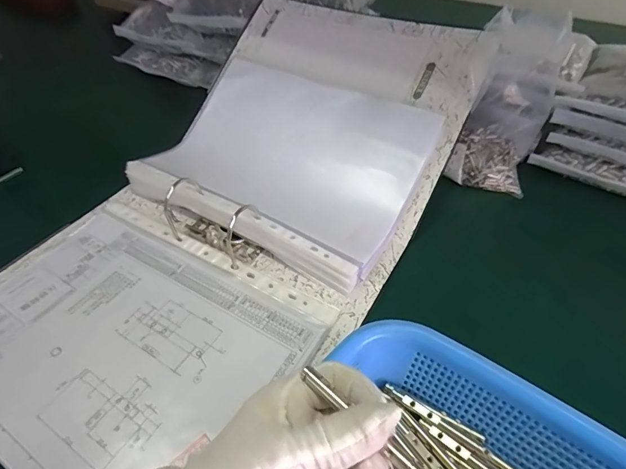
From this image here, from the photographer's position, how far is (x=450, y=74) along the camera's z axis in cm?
47.9

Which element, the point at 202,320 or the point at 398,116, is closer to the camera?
the point at 202,320

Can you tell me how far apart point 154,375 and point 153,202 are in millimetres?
230

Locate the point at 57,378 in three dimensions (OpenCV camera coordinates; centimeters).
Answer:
(-20.9, 11.8, 31.7)

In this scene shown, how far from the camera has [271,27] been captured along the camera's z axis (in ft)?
1.87

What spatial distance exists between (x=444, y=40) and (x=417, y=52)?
3.3 centimetres

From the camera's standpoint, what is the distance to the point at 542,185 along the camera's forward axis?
504 mm

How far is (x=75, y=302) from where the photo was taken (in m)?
0.37

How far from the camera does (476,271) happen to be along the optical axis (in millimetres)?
532

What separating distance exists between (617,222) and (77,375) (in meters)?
0.59

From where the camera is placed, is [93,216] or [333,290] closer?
[333,290]

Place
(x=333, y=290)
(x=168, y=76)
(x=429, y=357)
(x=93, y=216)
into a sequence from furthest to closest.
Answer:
1. (x=168, y=76)
2. (x=93, y=216)
3. (x=333, y=290)
4. (x=429, y=357)

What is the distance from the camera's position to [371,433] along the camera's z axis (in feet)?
0.56

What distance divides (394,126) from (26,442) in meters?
0.45

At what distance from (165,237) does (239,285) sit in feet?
0.35

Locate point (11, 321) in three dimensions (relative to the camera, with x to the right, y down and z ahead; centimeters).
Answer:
(-27.4, 7.9, 34.8)

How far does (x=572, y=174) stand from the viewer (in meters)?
0.49

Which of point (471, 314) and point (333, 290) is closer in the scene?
point (333, 290)

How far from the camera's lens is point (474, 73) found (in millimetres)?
462

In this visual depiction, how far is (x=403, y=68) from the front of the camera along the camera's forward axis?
0.50 meters

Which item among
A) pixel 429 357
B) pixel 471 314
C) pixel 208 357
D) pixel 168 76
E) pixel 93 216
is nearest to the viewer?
pixel 429 357

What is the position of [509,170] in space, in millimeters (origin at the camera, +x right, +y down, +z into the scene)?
(232, -76, 483)

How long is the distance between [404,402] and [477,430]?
2.04 inches
